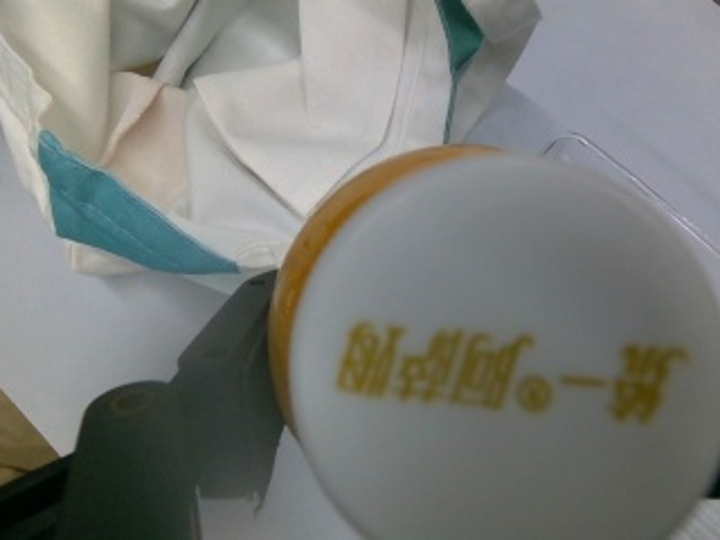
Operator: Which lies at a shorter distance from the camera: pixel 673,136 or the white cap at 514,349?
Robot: the white cap at 514,349
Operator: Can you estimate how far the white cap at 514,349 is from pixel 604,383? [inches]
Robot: 0.5 in
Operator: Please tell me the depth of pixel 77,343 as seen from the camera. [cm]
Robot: 33.6 cm
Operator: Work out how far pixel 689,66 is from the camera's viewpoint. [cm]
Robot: 28.5 cm
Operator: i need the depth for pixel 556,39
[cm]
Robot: 30.0 cm
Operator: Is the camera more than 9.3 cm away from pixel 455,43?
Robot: yes
